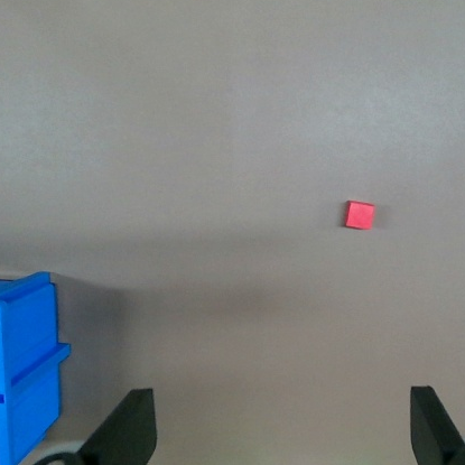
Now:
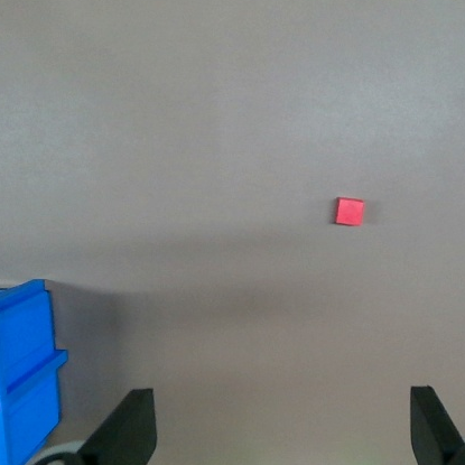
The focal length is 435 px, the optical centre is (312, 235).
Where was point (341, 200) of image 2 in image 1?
[352, 203]
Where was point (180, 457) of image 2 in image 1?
[180, 455]
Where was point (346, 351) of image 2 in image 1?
[350, 353]
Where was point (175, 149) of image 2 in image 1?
[187, 147]
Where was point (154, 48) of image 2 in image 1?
[170, 45]
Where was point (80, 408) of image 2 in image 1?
[80, 403]
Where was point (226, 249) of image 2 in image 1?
[235, 248]
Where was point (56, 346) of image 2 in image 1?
[59, 340]
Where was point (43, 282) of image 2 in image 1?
[49, 275]
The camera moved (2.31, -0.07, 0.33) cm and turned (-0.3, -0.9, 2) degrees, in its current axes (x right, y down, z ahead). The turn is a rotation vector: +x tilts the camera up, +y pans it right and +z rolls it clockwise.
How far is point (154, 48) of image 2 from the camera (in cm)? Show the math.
Same point in image 1: (170, 45)
Lens distortion: small
With the camera's turn undone = (170, 45) rotated by (0.3, 0.9, -2) degrees = (171, 48)
Shift in x = 171 − 154 = 17 px
Pixels from centre = 171 − 312 = -141 px
Depth = (focal length × move right − pixels from centre × move ahead) ÷ shift = (435 × 2.31 − (-141) × 0.33) ÷ 17 = (1004.85 − (-46.53)) ÷ 17 = 1051.38 ÷ 17 = 61.8 cm
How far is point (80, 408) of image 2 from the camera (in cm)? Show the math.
Same point in image 1: (80, 403)
Lens distortion: small
With the camera's turn undone = (80, 403) rotated by (0.3, 0.9, -2) degrees = (95, 407)
Shift in x = 95 − 80 = 15 px
Pixels from centre = 95 − 312 = -217 px
Depth = (focal length × move right − pixels from centre × move ahead) ÷ shift = (435 × 2.31 − (-217) × 0.33) ÷ 15 = (1004.85 − (-71.61)) ÷ 15 = 1076.46 ÷ 15 = 71.8 cm
